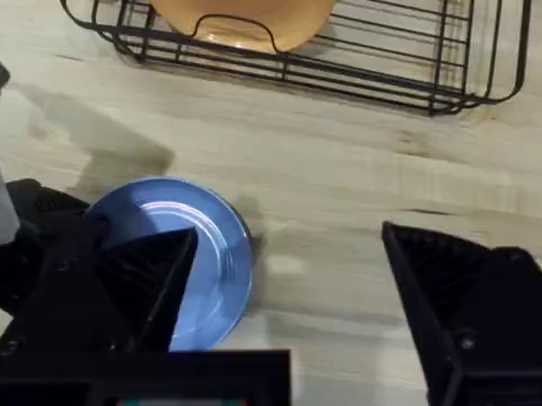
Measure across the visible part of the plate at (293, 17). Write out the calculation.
True size: about 14.6 cm
Opposite edges: (173, 26), (321, 26)
Size in pixels = 321 - 173 = 148 px
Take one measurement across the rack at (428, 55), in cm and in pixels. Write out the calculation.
True size: about 38.0 cm
Opposite edges: (132, 58), (525, 58)
Size in pixels = 525 - 132 = 393 px
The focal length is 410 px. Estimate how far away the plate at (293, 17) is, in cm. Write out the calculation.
Distance = focal length * true size / size in pixels = 410 * 14.6 / 148 = 40.4 cm
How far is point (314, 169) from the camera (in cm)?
43.4
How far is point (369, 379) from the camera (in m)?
0.413
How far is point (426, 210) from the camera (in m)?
0.438
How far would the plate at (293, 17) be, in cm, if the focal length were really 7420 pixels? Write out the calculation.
Distance = focal length * true size / size in pixels = 7420 * 14.6 / 148 = 732.0 cm
